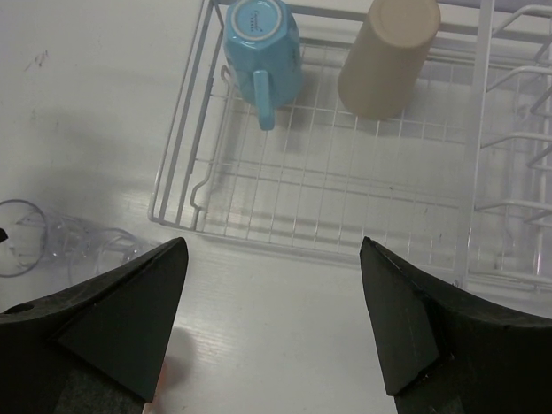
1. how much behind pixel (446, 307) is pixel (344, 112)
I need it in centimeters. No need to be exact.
about 38 cm
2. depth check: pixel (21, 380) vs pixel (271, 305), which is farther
pixel (271, 305)
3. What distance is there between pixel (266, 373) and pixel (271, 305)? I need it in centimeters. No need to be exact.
about 8 cm
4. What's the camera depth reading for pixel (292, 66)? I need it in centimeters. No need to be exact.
about 36 cm
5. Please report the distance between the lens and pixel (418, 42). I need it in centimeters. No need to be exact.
about 29 cm
